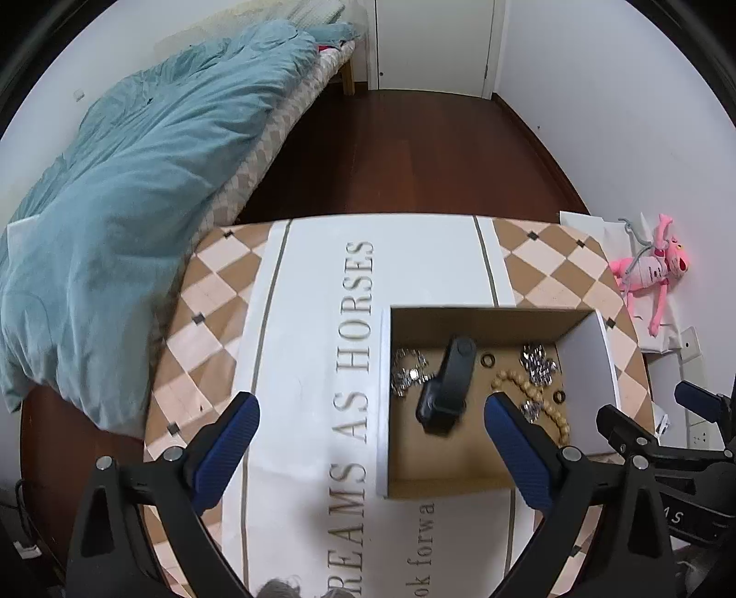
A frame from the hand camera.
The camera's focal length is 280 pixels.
The distance from the camera to point (537,356) is two hundred twenty-seven millimetres.
The nearer to the camera, of point (193,414) and point (373,497), is point (373,497).
Point (332,394) has a depth from the camera of two hundred twenty-eight millimetres.
From where the picture was taken, point (388,548) is about one hundred sixty-five millimetres away.
The distance between the lens and point (453,332) is two hundred fourteen millimetres.
Along the camera's viewing axis, point (398,316) is one hundred ninety-four millimetres out.
Point (373,497) and point (332,394) are ninety-three millimetres apart.
